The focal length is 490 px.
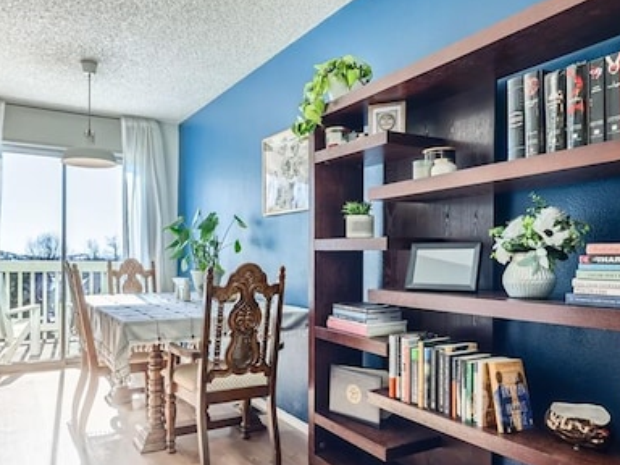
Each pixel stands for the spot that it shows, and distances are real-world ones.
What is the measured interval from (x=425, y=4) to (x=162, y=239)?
3.52 metres

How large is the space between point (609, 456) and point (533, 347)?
1.54 ft

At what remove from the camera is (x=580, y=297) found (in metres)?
1.44

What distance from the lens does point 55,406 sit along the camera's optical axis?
3264mm

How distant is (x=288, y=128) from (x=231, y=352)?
166 cm

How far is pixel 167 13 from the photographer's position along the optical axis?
2.87 meters

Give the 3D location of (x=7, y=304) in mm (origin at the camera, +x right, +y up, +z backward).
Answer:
(-2895, -688, -4425)

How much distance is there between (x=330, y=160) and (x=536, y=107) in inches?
37.5

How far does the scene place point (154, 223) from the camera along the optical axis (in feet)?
16.2

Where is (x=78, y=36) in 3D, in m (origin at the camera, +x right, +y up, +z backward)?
(-1.49, 1.26, -3.10)

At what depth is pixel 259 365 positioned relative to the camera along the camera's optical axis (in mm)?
2394

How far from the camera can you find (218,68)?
373 cm

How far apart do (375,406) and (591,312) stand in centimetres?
102

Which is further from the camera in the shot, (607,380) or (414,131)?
(414,131)

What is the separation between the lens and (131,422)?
2955mm

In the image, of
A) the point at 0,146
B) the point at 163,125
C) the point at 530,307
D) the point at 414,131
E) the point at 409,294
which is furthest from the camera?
the point at 163,125

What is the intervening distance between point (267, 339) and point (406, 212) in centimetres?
92

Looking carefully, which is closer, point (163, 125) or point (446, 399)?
point (446, 399)

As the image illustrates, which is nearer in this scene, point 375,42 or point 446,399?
point 446,399

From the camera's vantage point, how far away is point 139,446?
2528 mm

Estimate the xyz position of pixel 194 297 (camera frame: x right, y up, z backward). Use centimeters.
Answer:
(-86, -49, -352)

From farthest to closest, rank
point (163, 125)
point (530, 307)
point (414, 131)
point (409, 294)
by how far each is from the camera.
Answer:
point (163, 125) → point (414, 131) → point (409, 294) → point (530, 307)

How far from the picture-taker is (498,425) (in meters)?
1.57
